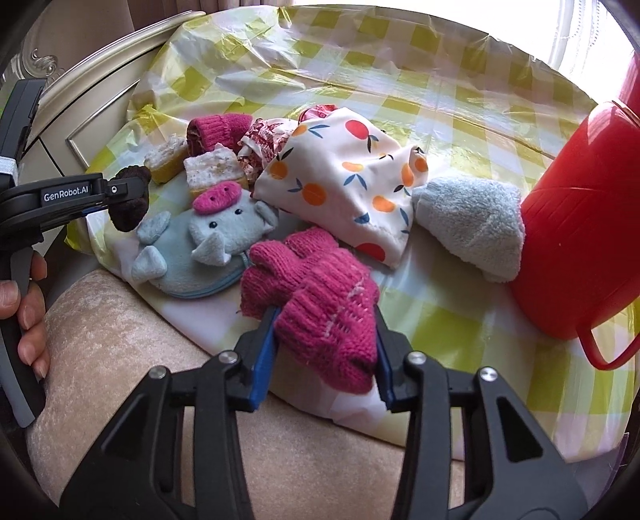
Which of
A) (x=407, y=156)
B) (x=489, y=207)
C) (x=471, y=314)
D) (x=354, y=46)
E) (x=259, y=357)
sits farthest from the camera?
(x=354, y=46)

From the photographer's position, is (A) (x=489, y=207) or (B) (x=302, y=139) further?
(B) (x=302, y=139)

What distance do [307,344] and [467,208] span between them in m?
0.127

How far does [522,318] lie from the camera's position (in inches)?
5.64

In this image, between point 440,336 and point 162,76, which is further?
point 162,76

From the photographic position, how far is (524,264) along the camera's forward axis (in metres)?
0.139

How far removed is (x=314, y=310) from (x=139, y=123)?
0.346m

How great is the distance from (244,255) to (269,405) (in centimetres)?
9.9

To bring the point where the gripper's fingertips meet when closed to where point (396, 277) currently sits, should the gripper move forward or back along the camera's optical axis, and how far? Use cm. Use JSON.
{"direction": "forward", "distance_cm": 4.0}

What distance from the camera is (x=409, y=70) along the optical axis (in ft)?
1.209

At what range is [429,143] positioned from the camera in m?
0.263

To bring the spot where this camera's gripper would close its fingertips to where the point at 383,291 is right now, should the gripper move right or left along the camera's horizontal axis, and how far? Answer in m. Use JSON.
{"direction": "right", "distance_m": 0.040}

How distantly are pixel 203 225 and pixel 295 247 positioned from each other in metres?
0.072

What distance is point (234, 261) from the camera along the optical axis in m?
0.158

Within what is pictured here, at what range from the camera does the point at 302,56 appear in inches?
14.92

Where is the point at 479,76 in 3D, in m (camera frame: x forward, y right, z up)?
(0.329, 0.312, 0.346)

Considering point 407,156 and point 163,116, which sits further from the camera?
point 163,116

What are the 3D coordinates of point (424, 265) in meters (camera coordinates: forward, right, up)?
(0.173, 0.075, -0.013)

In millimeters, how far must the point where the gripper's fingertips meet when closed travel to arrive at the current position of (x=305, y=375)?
42

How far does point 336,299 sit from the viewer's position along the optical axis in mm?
100

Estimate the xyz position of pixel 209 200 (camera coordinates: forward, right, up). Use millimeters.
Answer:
(160, -82, 34)

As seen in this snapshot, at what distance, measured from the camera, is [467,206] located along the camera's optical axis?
0.452 feet

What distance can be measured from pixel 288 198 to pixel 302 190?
0.012 metres

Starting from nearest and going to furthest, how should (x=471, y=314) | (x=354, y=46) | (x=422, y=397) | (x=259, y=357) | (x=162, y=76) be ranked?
(x=422, y=397)
(x=259, y=357)
(x=471, y=314)
(x=162, y=76)
(x=354, y=46)

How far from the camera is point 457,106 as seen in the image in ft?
1.069

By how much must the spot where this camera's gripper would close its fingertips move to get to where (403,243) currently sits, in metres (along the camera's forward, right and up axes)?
(0.038, 0.055, 0.040)

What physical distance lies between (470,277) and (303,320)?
5.53 inches
